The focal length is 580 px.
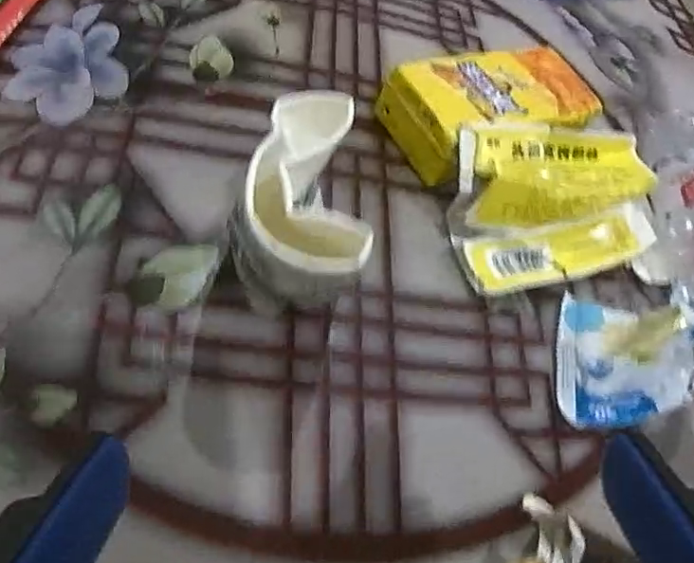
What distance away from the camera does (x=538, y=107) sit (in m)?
0.30

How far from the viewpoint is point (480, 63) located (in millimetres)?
307

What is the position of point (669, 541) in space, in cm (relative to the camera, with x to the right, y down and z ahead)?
(5.3, 4.4, 7.9)

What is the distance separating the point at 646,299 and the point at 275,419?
225 mm

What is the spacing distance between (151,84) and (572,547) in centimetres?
29.7

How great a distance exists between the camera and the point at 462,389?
0.811ft

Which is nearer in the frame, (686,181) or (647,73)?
(686,181)

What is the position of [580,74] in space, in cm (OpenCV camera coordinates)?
(18.1, -16.1, 40.7)

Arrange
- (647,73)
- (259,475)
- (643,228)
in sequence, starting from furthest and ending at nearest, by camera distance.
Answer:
(647,73)
(643,228)
(259,475)

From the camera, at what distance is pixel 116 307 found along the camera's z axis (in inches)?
8.68

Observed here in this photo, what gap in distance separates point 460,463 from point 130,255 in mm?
162

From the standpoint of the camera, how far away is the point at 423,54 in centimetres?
35.6

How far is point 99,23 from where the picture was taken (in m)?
0.29

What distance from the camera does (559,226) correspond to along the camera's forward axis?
28.0 cm

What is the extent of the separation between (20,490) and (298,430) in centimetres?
10.9

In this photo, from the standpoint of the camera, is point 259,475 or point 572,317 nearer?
point 259,475

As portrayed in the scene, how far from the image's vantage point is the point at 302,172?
193 millimetres

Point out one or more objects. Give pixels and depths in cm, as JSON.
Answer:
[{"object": "yellow box", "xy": [487, 100], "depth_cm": 28.7}, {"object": "crushed paper cup", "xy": [296, 214], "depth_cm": 17.8}, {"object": "blue-white wrapper", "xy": [630, 370], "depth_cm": 25.2}]
